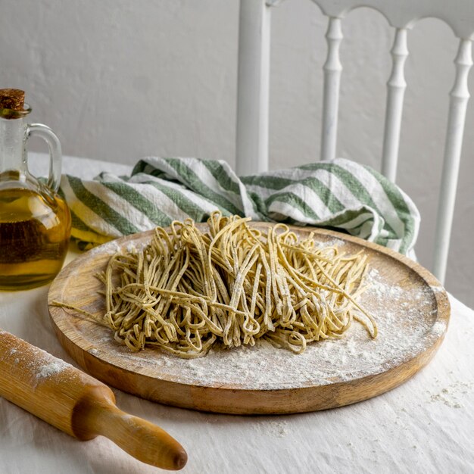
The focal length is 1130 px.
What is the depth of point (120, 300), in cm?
90.3
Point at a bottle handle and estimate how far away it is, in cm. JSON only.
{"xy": [52, 151], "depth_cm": 96.0}
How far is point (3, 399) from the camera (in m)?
0.81
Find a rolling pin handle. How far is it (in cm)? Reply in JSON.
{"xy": [129, 434], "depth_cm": 71.5}
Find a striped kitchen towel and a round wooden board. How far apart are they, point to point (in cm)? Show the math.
Striped kitchen towel: at (241, 196), depth ≈ 112.1 cm
Round wooden board: at (263, 362), depth ≈ 82.4 cm
Gap in the image plane ≈ 13.2 cm
Depth gap = 112.1 - 82.4 = 29.7 cm
Distance = sqrt(gap in the image plane^2 + depth gap^2) = sqrt(13.2^2 + 29.7^2) = 32.5 cm
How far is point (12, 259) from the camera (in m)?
0.93
